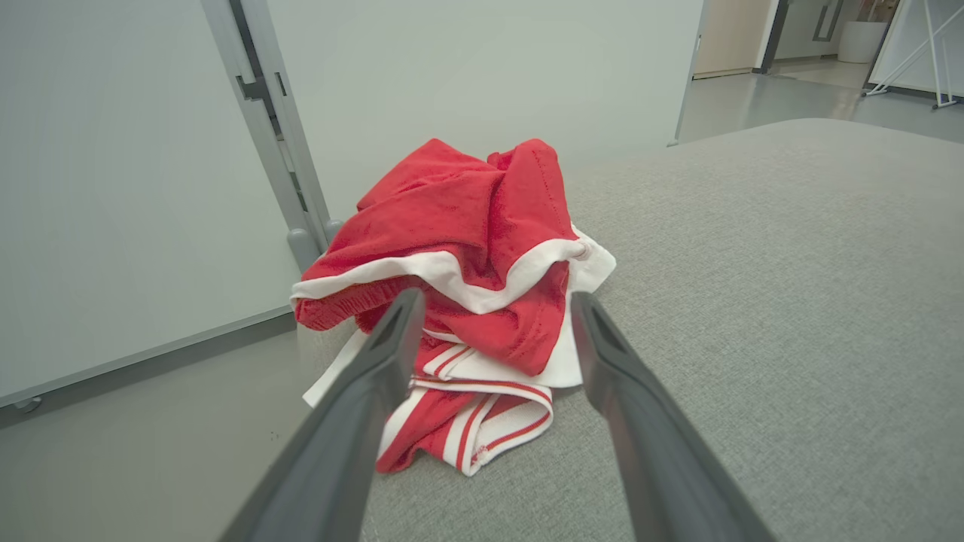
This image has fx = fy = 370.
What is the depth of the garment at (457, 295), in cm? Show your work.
Physical size ≈ 18.4 cm
Opposite edges: (389, 171), (535, 436)
Size in the image = √((535 − 389)² + (436 − 171)²) = 303 px
Distance from the camera = focal length × physical size / size in the image = 370 × 18.4 / 303 = 22.5 cm
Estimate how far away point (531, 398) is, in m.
0.200
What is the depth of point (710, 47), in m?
2.752
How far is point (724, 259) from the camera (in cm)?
31.9
